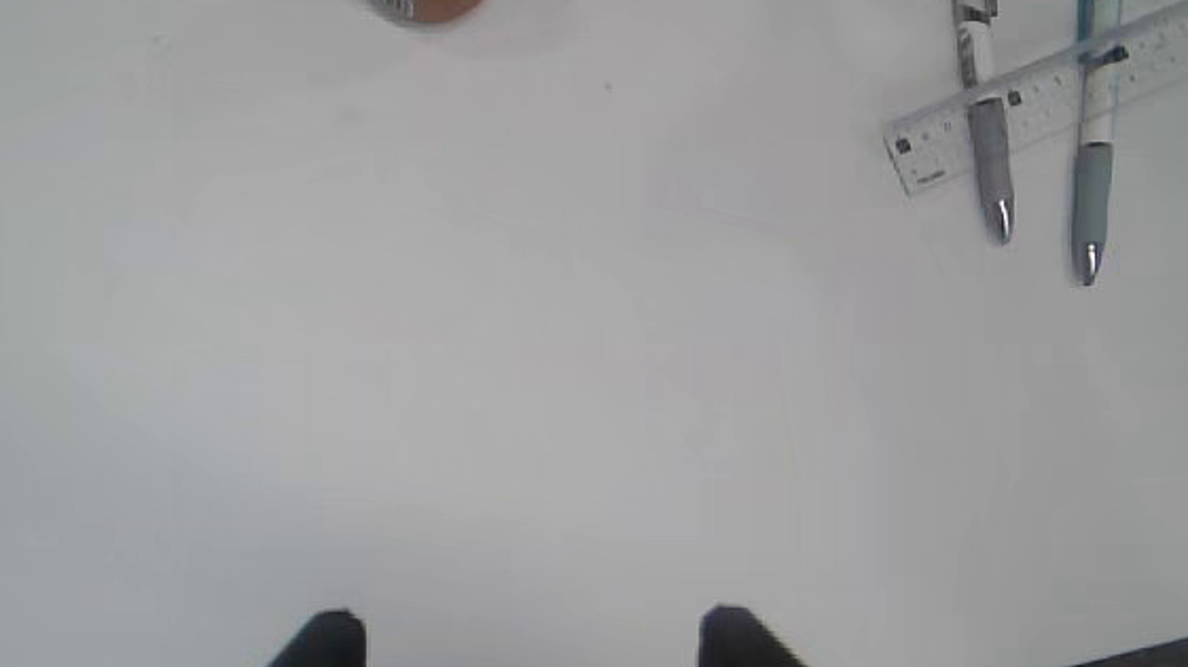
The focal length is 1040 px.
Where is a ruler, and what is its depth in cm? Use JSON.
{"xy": [1148, 51], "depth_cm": 42.3}
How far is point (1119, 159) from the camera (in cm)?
42.1
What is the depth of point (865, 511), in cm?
40.1
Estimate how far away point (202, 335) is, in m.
0.380
